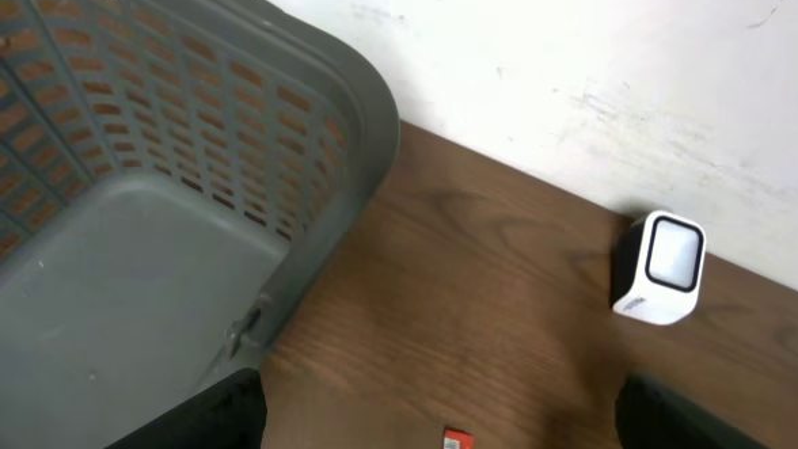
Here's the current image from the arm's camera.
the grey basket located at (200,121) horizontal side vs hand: left
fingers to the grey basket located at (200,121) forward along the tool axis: 0.306 m
